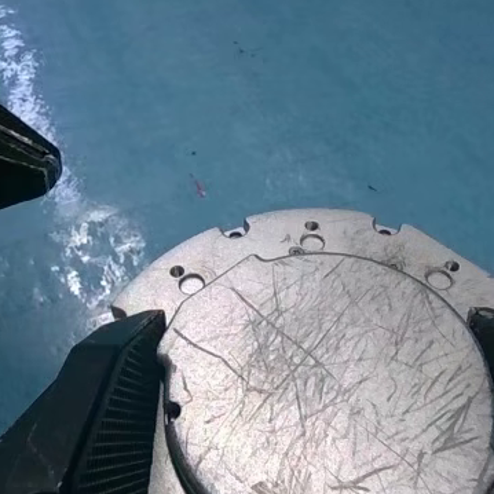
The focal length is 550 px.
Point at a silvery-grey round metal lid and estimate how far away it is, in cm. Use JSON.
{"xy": [332, 403], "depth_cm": 8.8}
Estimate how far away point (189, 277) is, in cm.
10.9
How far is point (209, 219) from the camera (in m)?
0.176
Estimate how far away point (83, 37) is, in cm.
23.4
